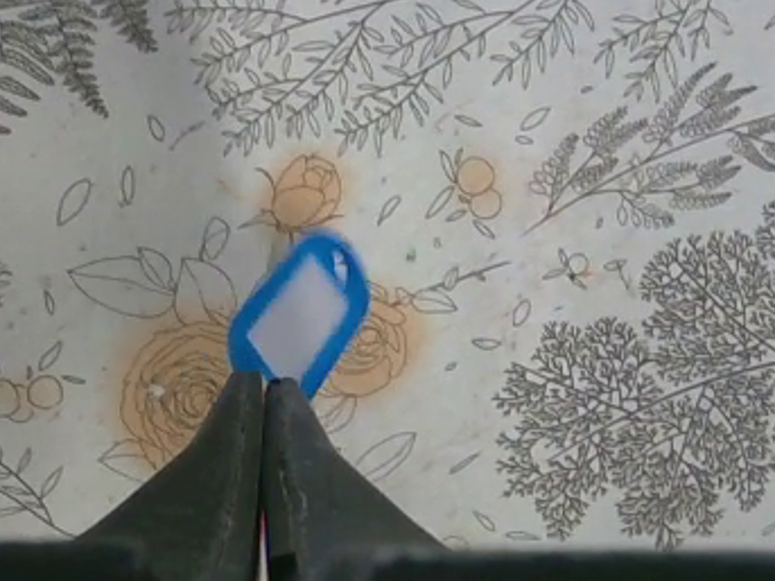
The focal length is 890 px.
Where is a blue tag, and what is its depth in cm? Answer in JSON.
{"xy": [299, 308], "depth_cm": 21.7}
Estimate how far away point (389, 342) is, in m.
0.224
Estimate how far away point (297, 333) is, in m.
0.217
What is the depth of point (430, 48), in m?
0.220
